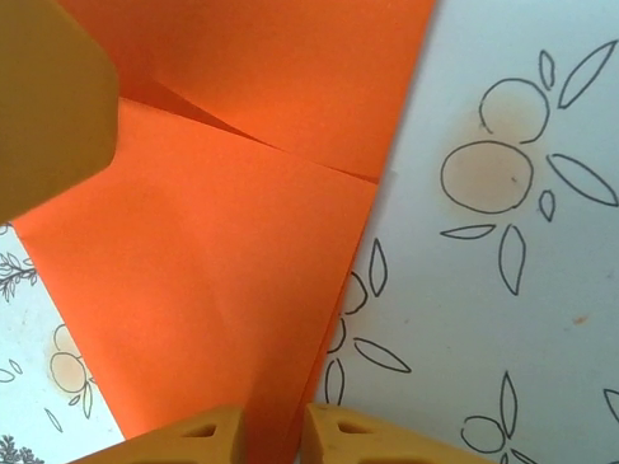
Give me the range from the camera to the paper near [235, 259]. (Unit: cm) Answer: 8.9 cm
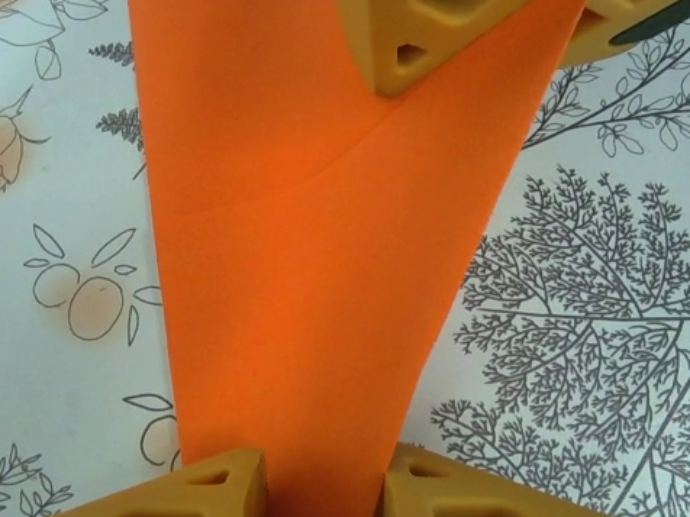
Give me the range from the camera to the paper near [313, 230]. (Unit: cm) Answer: 10.0 cm
